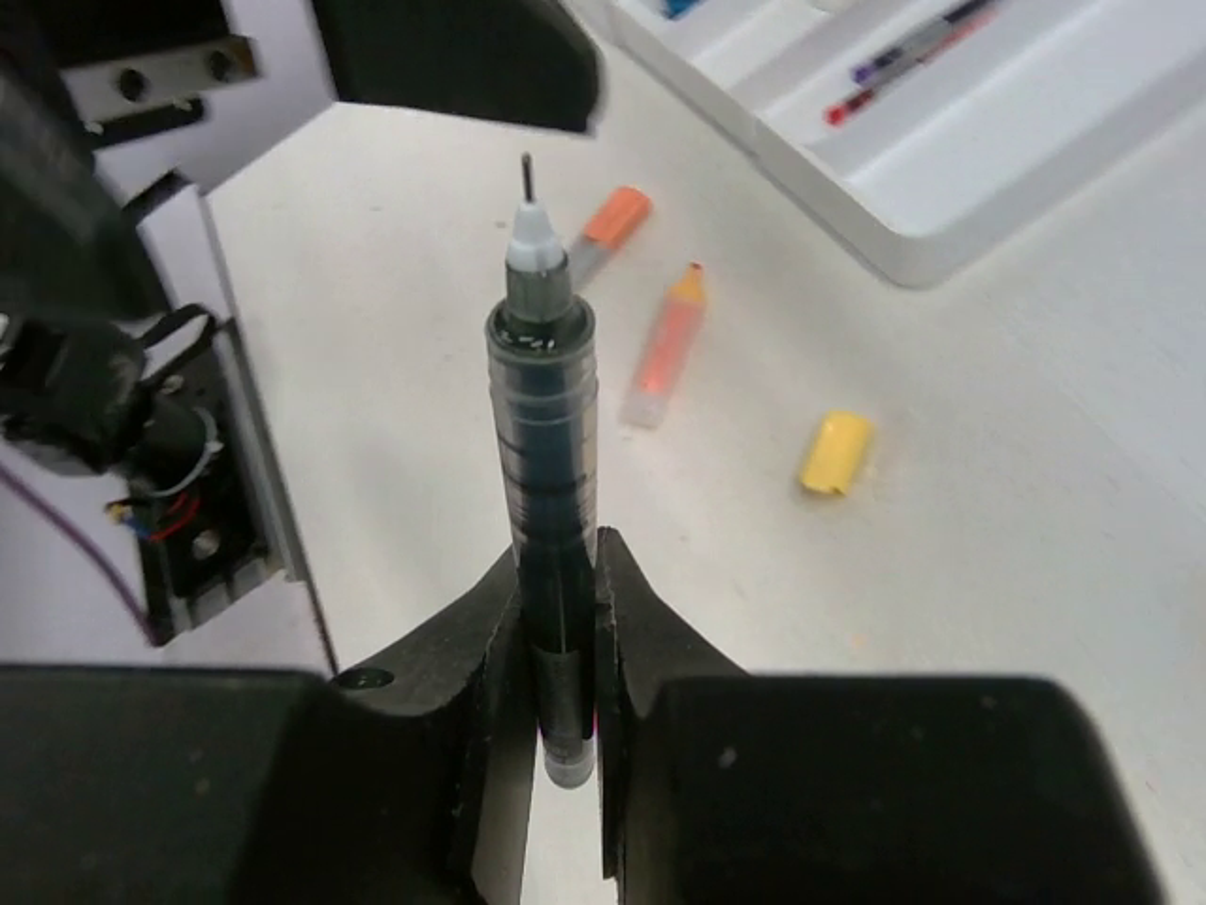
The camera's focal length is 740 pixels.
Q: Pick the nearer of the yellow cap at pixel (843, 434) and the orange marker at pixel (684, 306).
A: Looks like the yellow cap.
